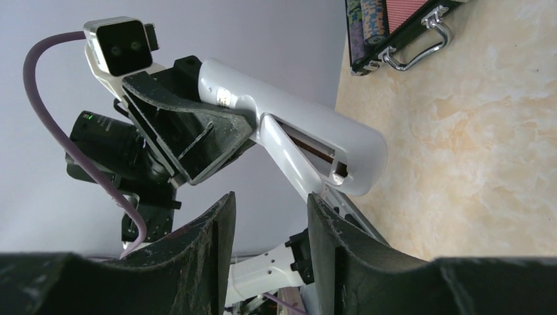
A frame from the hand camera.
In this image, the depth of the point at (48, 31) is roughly 0.54 m.
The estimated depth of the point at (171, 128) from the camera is 0.23 m.
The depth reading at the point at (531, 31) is 0.26 m.
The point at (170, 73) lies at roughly 0.25 m from the camera.
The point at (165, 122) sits 0.23 m from the camera.
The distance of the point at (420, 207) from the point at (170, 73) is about 0.37 m.
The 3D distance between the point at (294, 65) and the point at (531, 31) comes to 0.47 m.
